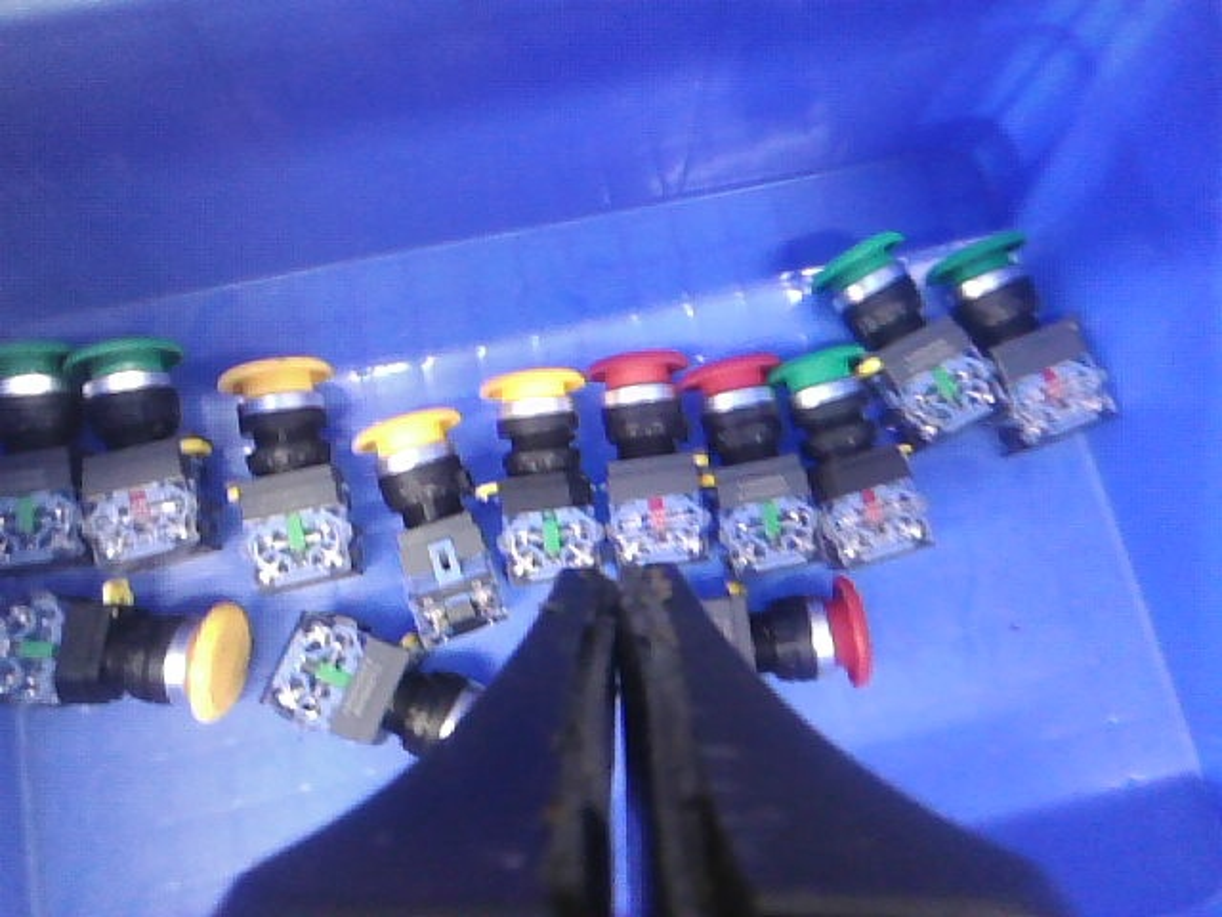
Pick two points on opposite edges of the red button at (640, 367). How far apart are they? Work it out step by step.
True size ~ 3.6 cm
Edges: (587, 374), (687, 362)
Size in pixels = sqrt((687 - 587)**2 + (374 - 362)**2) = 101 px
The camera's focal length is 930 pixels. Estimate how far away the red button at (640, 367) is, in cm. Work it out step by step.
Depth = focal length * true size / size in pixels = 930 * 3.6 / 101 = 33.1 cm
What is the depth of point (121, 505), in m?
0.313
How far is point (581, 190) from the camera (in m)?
0.360
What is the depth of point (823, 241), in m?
0.380
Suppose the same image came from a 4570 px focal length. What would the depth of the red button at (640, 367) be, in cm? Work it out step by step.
Depth = focal length * true size / size in pixels = 4570 * 3.6 / 101 = 162.9 cm
